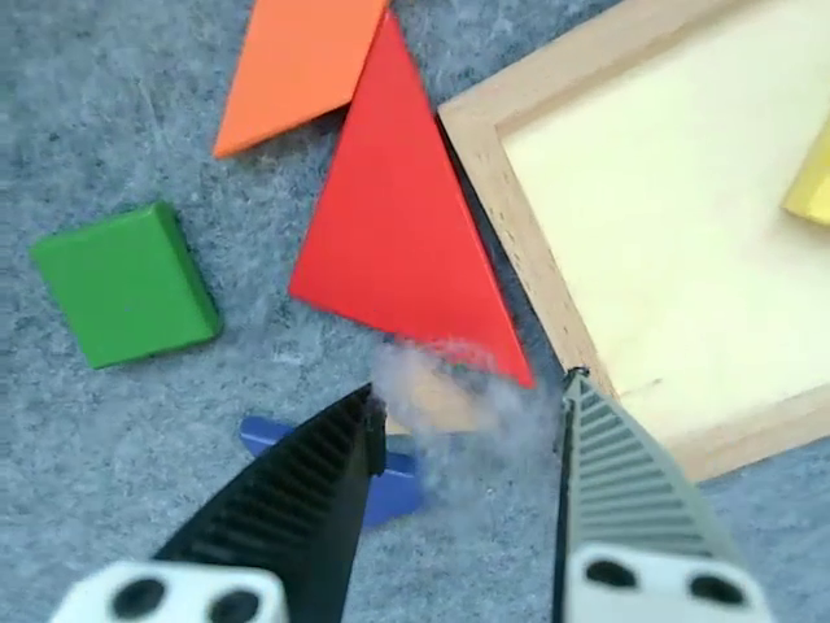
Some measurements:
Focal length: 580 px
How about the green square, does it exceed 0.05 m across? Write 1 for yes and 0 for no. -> 0
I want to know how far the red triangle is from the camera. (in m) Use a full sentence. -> From the look of it, the red triangle is 0.136 m from the camera.
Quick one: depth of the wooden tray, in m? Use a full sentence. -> From the lens, the wooden tray is about 0.135 m away.
